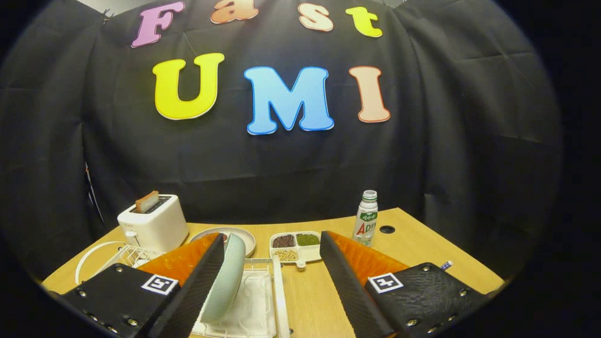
Query: Say how far the pale wooden tabletop at pixel (x=319, y=302) is from the point at (x=431, y=167).
A: 858 mm
B: 2958 mm
C: 462 mm
D: 1593 mm
Result: A: 858 mm
Query: Compute the depth of the pale wooden tabletop at pixel (x=319, y=302) in camera coordinates.
A: 641 mm
B: 1268 mm
C: 324 mm
Result: C: 324 mm
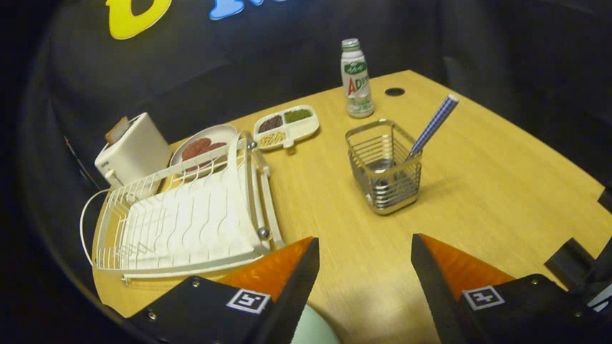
Query: Say how far the bottle at pixel (x=355, y=79) is from the white dish rack at pixel (x=184, y=221).
A: 464 mm
B: 939 mm
Result: A: 464 mm
Query: Compute the depth of the spoon at pixel (x=428, y=132) in camera coordinates.
A: 227 mm
B: 812 mm
C: 429 mm
D: 120 mm
Result: A: 227 mm
